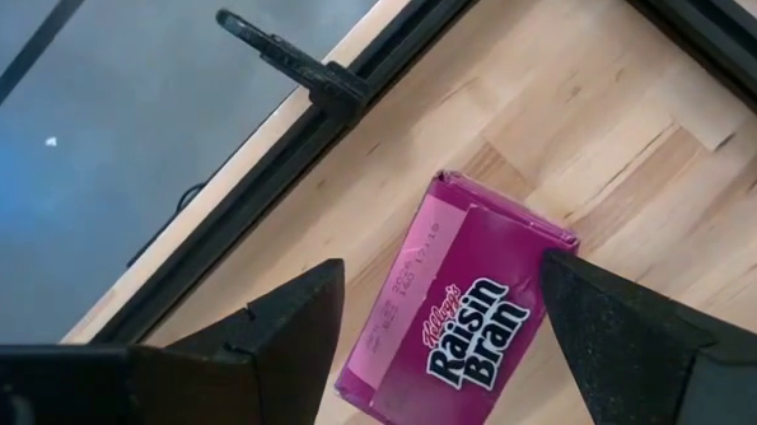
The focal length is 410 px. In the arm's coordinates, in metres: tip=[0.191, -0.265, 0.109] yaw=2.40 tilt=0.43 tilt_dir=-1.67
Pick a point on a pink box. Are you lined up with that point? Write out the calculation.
Pink box: at (458, 300)
Going straight down, the gripper lands at: (453, 260)
Error right in the picture ~ 0.001 m
Error up in the picture ~ -0.011 m
Picture right, in the arm's axes = (cos(yaw), sin(yaw)) = (cos(2.40), sin(2.40)) = (-0.737, 0.675)
Picture up, in the arm's axes = (-sin(yaw), cos(yaw)) = (-0.675, -0.737)
Move = error right * picture right + error up * picture up = 0.001 * (-0.737, 0.675) + (-0.011) * (-0.675, -0.737) = (0.007, 0.009) m
Goal = tip + move = (0.191, -0.265) + (0.007, 0.009) = (0.198, -0.256) m
Distance to move = sqrt(0.007**2 + 0.009**2) = 0.011 m
Lined up (within 0.02 m)? 0.011 < 0.02, so yes
